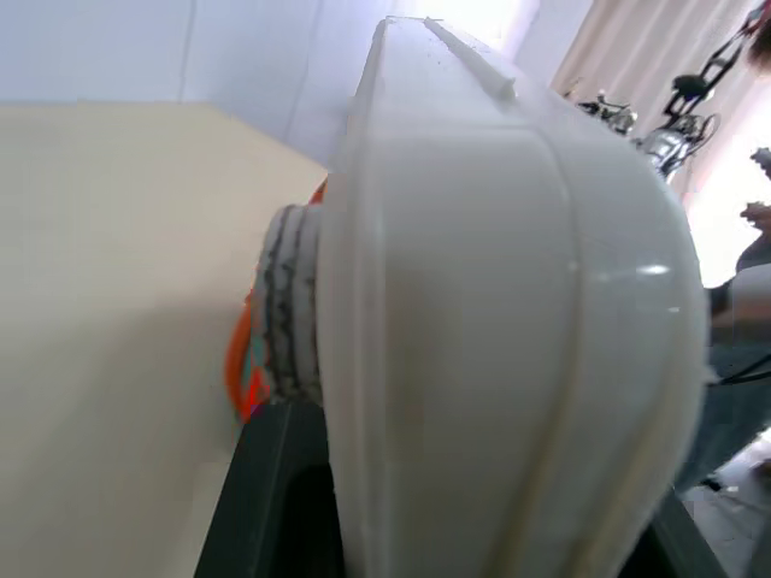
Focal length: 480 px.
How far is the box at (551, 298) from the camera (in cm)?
6.6
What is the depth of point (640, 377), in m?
0.063
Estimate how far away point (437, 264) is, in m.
0.062
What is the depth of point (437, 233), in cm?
6.3
